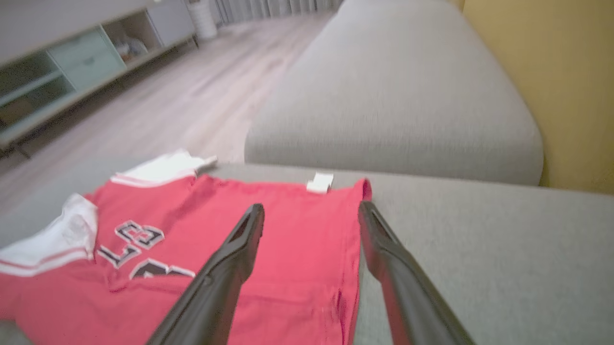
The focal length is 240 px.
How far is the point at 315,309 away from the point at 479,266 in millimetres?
141

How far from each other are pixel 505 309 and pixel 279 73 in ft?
5.73

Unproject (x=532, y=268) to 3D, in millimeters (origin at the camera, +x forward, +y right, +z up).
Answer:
(188, 186, -64)

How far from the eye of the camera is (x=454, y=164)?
1.235ft

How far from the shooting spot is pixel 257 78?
1623 mm

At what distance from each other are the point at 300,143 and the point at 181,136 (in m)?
1.04

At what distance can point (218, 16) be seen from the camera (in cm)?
319.9

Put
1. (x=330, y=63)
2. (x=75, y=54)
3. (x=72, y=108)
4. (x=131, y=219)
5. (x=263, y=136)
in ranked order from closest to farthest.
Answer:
(x=131, y=219) → (x=263, y=136) → (x=330, y=63) → (x=75, y=54) → (x=72, y=108)

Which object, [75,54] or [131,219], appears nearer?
[131,219]

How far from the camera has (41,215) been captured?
35.2 cm

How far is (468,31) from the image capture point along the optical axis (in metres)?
0.66

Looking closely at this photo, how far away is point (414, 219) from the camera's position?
240 millimetres

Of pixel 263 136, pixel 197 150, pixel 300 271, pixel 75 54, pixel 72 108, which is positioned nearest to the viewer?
pixel 300 271

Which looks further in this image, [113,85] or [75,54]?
[113,85]

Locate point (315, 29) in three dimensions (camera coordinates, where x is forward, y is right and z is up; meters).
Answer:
(2.272, 0.082, 1.575)

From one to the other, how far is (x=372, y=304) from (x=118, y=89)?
2.69 metres

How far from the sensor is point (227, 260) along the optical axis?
0.08 metres

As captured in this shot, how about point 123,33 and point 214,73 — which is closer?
point 214,73

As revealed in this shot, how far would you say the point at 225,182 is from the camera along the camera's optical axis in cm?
31.6

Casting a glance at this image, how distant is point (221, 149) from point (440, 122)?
93.1cm

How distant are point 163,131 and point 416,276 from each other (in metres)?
1.53

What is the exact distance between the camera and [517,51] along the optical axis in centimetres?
50.6

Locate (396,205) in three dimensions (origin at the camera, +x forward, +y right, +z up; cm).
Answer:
(25.9, 9.8, -1.6)
